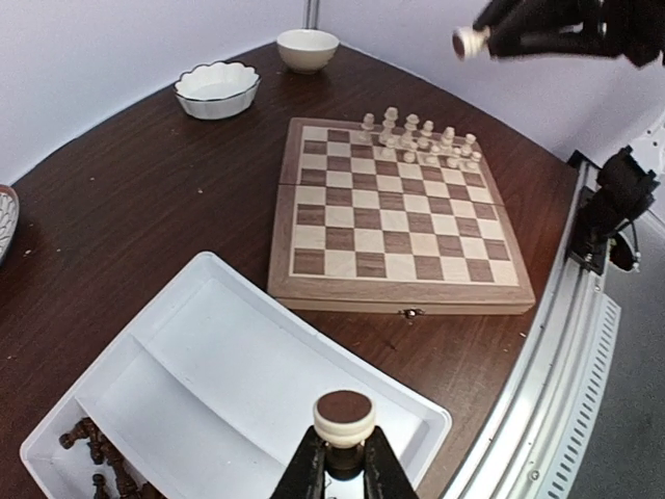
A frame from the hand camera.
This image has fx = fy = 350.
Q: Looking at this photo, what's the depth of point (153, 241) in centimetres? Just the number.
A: 35.7
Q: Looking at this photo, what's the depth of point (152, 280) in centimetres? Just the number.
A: 33.1
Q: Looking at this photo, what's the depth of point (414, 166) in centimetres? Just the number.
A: 44.0
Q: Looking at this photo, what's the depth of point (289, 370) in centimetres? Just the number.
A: 29.8
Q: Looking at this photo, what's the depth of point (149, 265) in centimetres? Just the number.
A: 34.0
